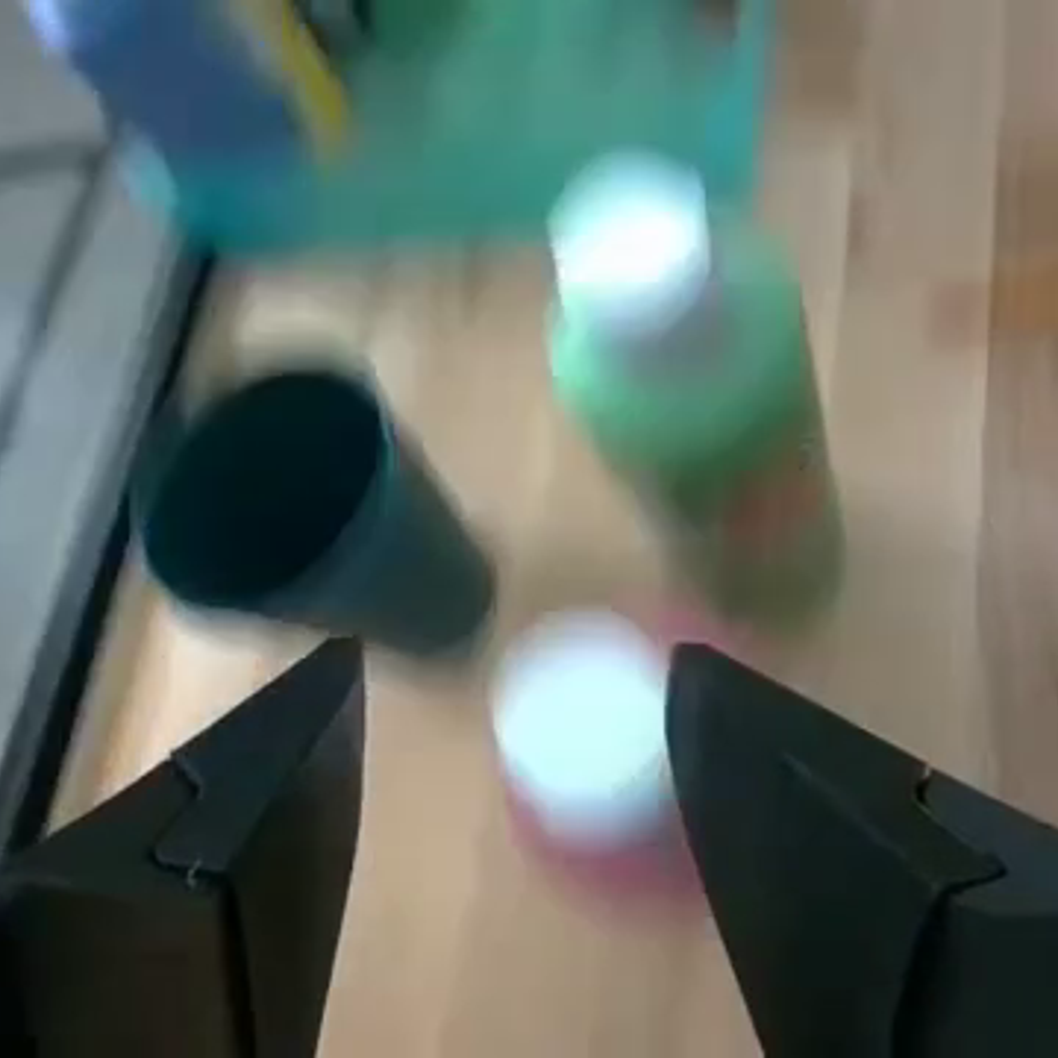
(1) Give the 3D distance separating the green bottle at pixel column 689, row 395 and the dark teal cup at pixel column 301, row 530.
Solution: About 16.9 centimetres, straight-line.
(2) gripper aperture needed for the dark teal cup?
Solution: It's about 9.5 centimetres across.
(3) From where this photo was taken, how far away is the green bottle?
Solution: That's 17.5 centimetres.
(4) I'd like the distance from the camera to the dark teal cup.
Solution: The camera is 31.6 centimetres from the dark teal cup.
